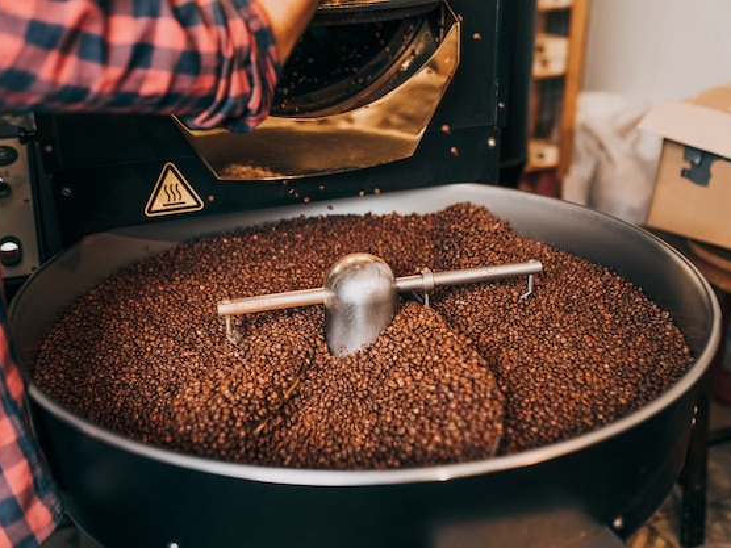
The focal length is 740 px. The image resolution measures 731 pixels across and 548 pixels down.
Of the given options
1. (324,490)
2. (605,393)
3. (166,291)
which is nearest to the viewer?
(324,490)

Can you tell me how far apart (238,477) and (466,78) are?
842 millimetres

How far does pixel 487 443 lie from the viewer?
33.5 inches

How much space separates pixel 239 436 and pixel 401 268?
462 mm

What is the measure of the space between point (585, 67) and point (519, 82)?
1109 millimetres

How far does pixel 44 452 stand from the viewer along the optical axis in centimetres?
92

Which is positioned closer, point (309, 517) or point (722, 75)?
point (309, 517)

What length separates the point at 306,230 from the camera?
137cm

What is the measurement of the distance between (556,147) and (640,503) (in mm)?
2059

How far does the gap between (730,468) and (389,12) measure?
5.32ft

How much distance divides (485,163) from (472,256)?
0.23 metres

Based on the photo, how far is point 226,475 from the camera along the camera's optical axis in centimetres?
77

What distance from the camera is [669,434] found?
35.3 inches

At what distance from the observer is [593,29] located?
2.81 meters

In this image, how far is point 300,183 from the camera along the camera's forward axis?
1341 mm

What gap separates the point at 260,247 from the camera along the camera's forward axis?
1326 mm

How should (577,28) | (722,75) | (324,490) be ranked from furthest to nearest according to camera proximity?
(577,28), (722,75), (324,490)

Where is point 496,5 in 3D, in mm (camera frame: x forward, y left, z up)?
(1274, -223, 458)

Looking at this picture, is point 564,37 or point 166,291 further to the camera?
point 564,37

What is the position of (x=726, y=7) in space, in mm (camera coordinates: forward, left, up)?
(2195, -1060, 784)

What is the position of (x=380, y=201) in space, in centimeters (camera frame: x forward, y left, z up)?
(143, -3, 14)

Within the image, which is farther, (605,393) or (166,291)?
(166,291)

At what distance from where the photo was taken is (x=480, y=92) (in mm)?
1333
